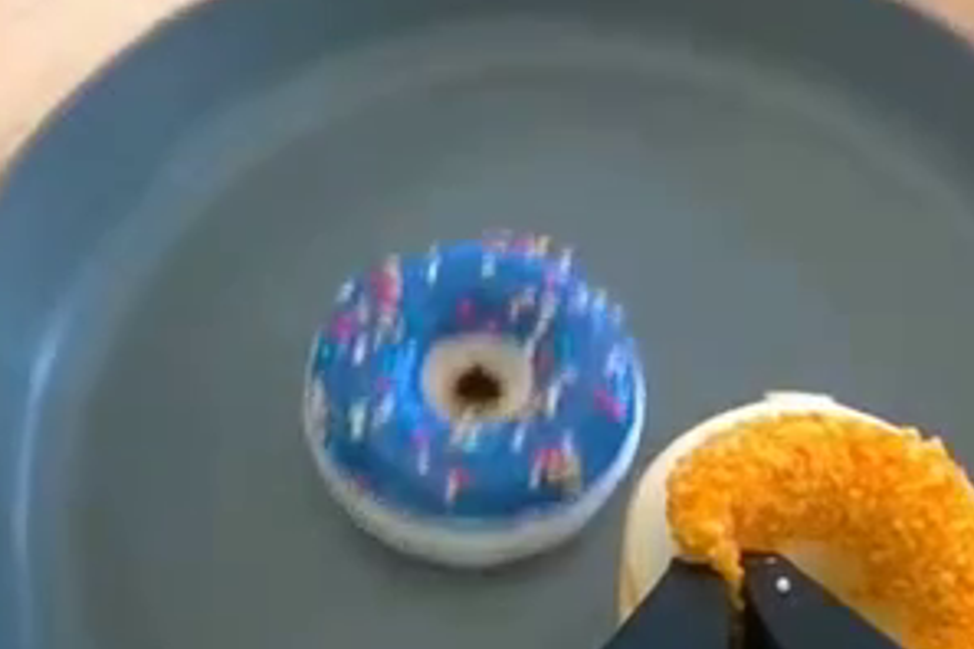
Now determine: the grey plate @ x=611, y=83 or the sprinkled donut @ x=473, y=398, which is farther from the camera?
grey plate
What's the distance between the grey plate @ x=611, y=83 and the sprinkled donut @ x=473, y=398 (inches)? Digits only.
3.1
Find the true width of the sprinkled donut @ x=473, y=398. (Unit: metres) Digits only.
0.049
